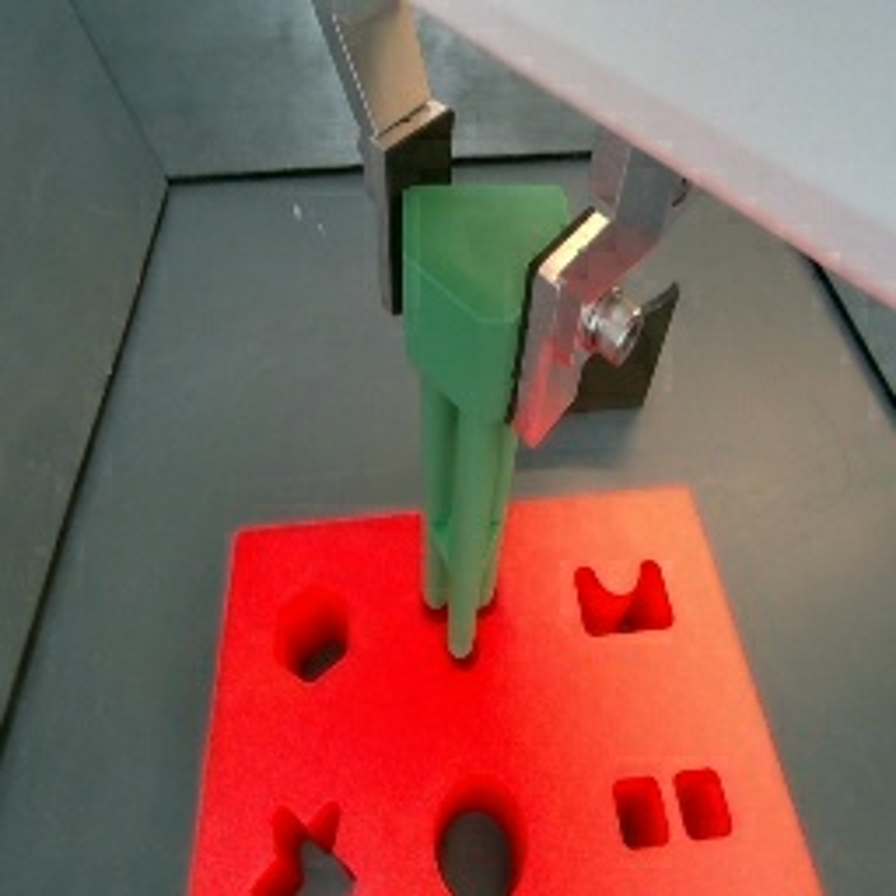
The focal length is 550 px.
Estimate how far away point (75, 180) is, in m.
0.386
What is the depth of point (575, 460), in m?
0.347
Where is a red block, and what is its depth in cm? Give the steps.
Pixel: (607, 715)
Opposite edges: (218, 693), (754, 693)
Size in pixels = 754 − 218 = 536 px
Physical size ≈ 22.5 cm
Distance = focal length × physical size ÷ size in pixels = 550 × 22.5 ÷ 536 = 23.1 cm
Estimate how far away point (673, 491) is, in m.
0.276
